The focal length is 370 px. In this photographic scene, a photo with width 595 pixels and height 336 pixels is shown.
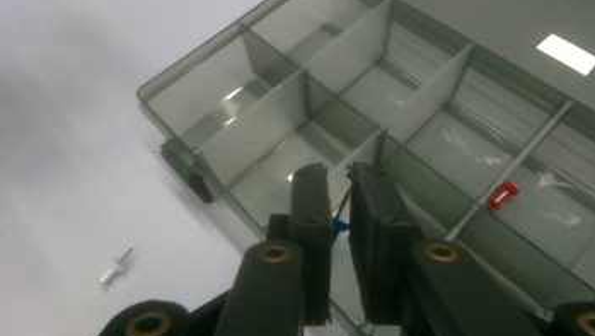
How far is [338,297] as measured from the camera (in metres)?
0.169

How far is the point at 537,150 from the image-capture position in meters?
0.186

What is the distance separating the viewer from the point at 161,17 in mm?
263

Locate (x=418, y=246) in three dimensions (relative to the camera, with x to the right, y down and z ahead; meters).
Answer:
(0.023, 0.015, 0.069)

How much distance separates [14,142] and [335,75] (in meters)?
0.196

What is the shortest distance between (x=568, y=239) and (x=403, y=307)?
14.0 cm

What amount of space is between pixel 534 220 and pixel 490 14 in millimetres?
136

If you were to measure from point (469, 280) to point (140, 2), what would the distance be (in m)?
0.291

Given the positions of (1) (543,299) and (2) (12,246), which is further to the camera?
(2) (12,246)

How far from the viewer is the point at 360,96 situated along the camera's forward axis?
0.697 ft

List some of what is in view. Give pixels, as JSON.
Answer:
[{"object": "blue pin", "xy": [336, 222]}]

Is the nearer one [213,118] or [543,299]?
[543,299]

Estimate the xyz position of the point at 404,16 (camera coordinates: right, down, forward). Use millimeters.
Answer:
(55, -78, 190)

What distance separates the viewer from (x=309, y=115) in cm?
20.3

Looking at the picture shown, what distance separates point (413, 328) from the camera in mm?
68

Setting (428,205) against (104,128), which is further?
(104,128)

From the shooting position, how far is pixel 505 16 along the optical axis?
22.9cm

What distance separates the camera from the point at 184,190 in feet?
0.656
